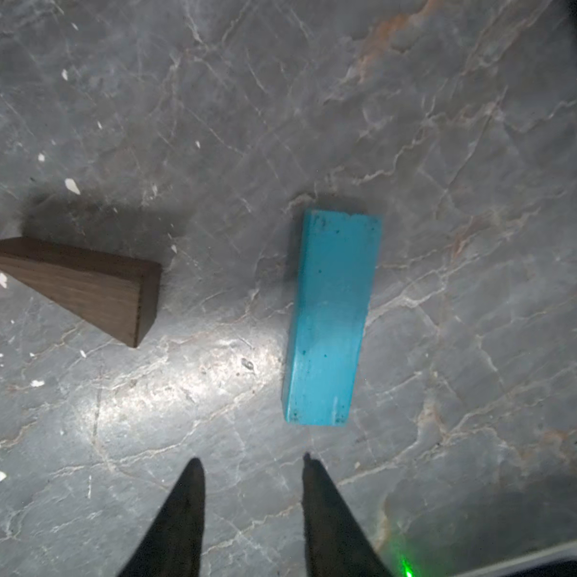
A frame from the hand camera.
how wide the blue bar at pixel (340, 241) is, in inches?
Looks like 1.2 in.
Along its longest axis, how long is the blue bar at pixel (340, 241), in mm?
I'd say 88 mm.
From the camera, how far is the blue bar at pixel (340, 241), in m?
It's 0.129 m away.
